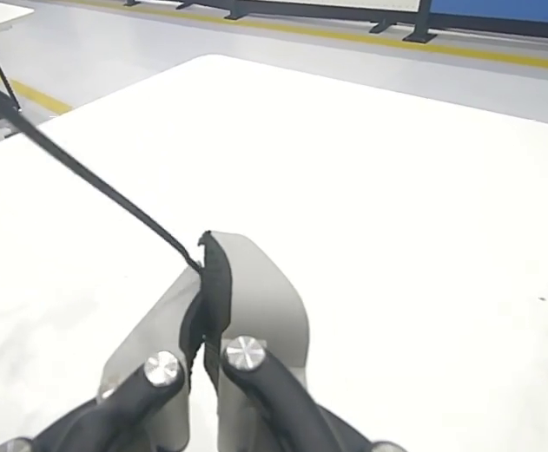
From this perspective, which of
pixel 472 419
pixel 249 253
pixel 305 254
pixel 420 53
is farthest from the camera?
pixel 420 53

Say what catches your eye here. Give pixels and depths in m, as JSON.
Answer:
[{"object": "counter", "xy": [432, 176], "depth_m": 0.366}]

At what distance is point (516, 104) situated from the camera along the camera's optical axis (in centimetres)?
179.6

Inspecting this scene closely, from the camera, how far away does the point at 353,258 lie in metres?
0.296

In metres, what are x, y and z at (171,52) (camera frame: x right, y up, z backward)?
(-0.647, 1.079, -2.514)

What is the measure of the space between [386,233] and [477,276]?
6.5cm

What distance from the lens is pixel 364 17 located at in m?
2.510

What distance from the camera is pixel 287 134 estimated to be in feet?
1.437

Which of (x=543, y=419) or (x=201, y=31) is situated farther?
(x=201, y=31)

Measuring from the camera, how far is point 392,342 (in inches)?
9.52

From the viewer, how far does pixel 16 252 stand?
1.014 ft

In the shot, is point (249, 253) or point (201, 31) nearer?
point (249, 253)

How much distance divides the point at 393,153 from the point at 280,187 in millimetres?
114

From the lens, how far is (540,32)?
210.3 cm

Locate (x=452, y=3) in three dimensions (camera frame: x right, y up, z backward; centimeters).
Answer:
(85.4, 107.7, -222.6)

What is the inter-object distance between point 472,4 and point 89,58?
2.161 meters

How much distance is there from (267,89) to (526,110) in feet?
5.212

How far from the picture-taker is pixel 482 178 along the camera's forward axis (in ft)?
1.179
